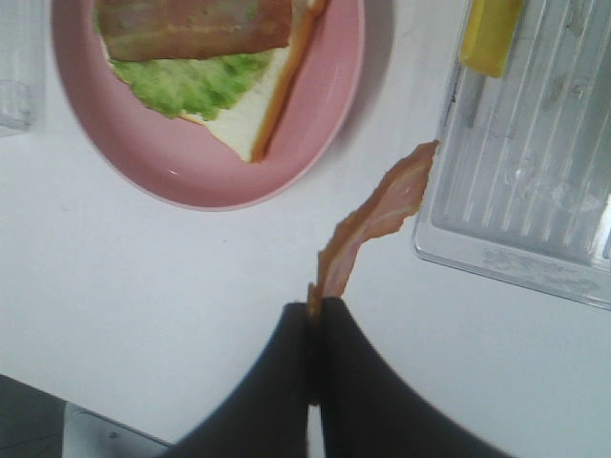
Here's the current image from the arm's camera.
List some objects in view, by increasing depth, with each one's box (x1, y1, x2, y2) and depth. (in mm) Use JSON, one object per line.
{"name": "yellow handle utensil", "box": [460, 0, 524, 78], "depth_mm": 229}
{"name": "clear plastic tray", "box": [414, 0, 611, 308], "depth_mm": 277}
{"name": "white bread slice", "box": [180, 0, 327, 162], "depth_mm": 291}
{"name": "green lettuce leaf", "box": [110, 51, 272, 120], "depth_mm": 297}
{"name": "pink plate", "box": [53, 0, 365, 210], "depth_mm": 328}
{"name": "clear plastic container", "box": [0, 0, 45, 136], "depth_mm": 350}

